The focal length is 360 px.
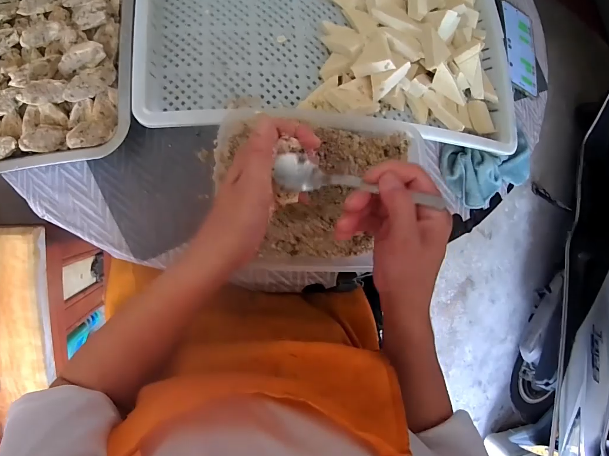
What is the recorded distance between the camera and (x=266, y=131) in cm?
24.0

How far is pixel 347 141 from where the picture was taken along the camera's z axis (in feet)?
1.215

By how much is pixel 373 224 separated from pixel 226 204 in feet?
0.420

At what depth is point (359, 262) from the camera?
1.229 ft

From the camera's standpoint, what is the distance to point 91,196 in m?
0.351

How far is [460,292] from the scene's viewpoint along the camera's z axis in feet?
4.023

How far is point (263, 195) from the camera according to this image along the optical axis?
0.244 m

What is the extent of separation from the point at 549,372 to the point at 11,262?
1.483 meters

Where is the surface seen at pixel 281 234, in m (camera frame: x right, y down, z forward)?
(-0.022, 0.006, 0.348)

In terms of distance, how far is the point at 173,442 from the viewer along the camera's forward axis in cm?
18.1

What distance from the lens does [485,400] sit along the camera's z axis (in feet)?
4.379

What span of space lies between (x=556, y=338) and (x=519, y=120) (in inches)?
34.91

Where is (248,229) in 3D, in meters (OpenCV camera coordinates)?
(-0.037, 0.001, 0.244)

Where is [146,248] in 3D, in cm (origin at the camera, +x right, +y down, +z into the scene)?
(-17.5, 2.0, 37.4)

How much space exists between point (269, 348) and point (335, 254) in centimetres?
11.4

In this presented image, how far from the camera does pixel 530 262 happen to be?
1346 mm
